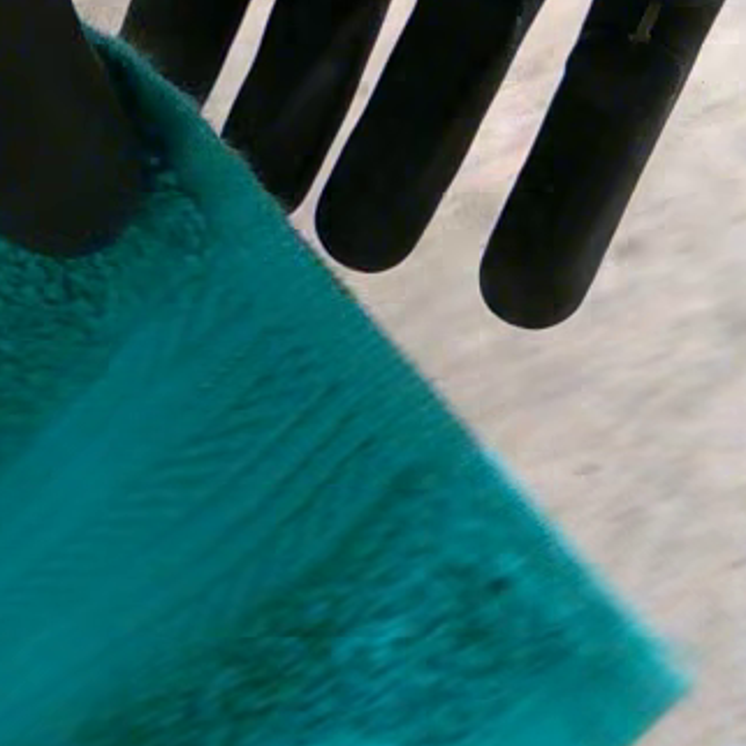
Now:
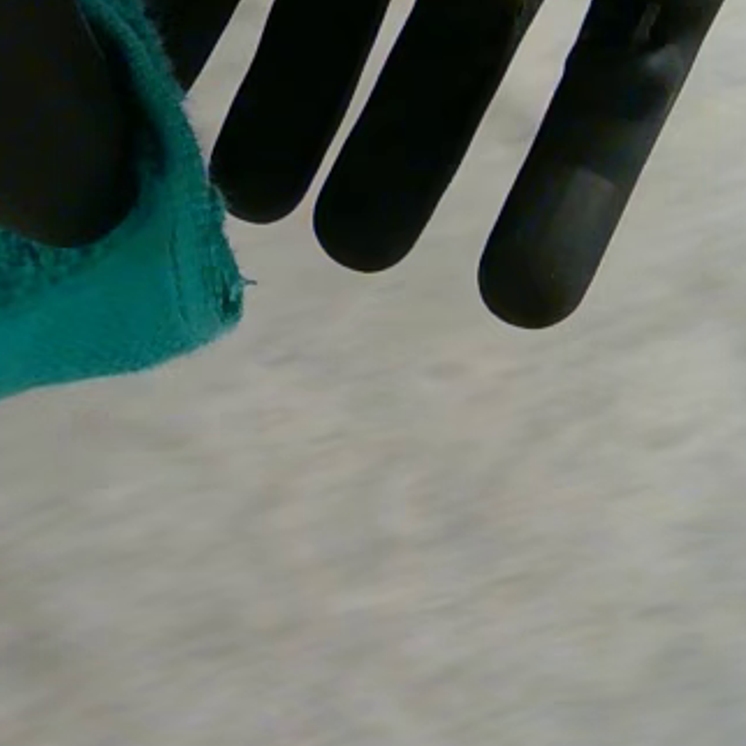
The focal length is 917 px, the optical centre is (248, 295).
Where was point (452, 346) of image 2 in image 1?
[514, 460]
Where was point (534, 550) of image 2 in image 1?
[668, 650]
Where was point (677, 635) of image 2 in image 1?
out of view
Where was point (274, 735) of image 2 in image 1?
out of view
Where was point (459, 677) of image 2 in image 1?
out of view
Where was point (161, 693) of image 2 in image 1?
out of view
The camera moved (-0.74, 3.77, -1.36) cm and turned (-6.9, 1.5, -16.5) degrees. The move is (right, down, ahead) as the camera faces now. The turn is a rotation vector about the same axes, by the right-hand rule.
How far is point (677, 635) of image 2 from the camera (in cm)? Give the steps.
In image 1: out of view, so can't triangulate
Depth by eye ≈ 52.4 cm
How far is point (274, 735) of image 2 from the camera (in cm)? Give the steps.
In image 1: out of view, so can't triangulate
Depth by eye ≈ 51.5 cm
